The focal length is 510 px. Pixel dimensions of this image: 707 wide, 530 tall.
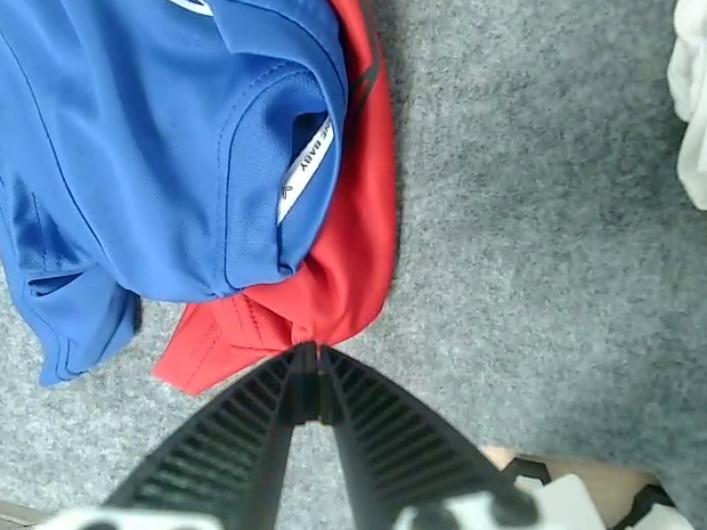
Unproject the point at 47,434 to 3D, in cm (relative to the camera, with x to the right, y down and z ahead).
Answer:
(-16.0, 8.9, 26.8)

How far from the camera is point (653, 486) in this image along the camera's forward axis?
0.22 metres

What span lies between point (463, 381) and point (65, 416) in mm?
203

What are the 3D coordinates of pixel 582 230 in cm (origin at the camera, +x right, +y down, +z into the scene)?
(9.2, -1.4, 20.9)

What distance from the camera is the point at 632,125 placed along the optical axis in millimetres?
201

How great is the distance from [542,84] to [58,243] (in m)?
0.22

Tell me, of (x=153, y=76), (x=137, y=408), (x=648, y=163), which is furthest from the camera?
(x=137, y=408)

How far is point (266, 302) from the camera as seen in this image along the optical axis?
19.1 cm

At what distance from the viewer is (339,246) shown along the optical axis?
0.19 m

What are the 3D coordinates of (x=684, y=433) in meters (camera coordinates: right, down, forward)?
(0.136, 0.069, 0.213)

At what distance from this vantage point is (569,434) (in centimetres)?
22.0

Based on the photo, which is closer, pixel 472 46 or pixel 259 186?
pixel 259 186

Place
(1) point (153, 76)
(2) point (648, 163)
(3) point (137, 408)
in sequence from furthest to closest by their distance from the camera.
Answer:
(3) point (137, 408), (2) point (648, 163), (1) point (153, 76)

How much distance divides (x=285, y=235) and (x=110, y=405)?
0.15 metres

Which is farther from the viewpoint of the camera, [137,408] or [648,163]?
[137,408]

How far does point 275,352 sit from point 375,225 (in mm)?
70

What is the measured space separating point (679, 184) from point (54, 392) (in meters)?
0.30

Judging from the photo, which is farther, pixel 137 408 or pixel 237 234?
pixel 137 408

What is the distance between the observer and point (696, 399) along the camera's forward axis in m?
0.21

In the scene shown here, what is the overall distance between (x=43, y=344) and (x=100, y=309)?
0.05m

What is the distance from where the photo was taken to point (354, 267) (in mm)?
198

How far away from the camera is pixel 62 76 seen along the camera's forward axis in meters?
0.19

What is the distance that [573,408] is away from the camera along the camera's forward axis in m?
0.22
